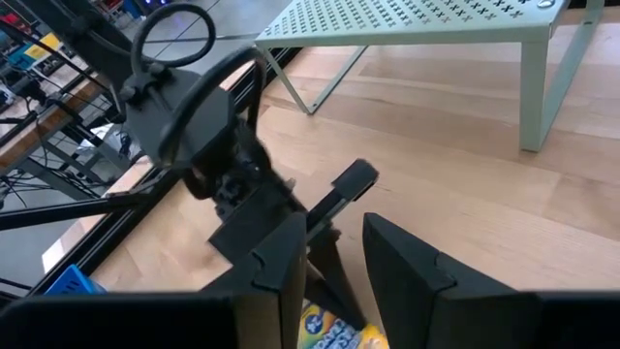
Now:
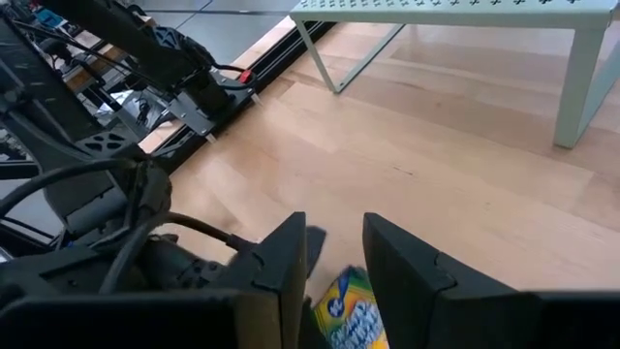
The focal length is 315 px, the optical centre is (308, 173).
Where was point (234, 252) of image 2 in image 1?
hidden
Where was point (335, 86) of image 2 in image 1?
[308, 108]
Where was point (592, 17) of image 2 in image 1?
[535, 30]
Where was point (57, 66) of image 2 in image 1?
[32, 107]
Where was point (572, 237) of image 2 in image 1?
[547, 241]
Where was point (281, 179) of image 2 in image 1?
hidden
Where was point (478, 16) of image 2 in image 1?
[429, 35]
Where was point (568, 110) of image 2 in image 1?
[528, 116]
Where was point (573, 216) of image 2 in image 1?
[546, 220]
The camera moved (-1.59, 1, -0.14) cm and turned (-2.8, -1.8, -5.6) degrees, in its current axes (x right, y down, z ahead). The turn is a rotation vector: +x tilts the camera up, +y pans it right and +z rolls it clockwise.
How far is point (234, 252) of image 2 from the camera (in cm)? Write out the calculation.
In image 1: hidden, so can't triangulate
Depth ≈ 37.4 cm
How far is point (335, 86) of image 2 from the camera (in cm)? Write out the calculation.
In image 1: (308, 108)
Lens distortion: small
Corrected for the turn = (308, 108) rotated by (2.8, 1.8, 5.6) degrees = (325, 93)
Shift in x = 325 − 335 = -10 px
Pixels from centre = 325 − 308 = 17 px
Depth = (focal length × move right − pixels from centre × move ahead) / shift = (315 × (-1.59) − 17 × (-0.14)) / (-10) = (-500.85 − (-2.38)) / (-10) = -498.47 / (-10) = 49.8 cm
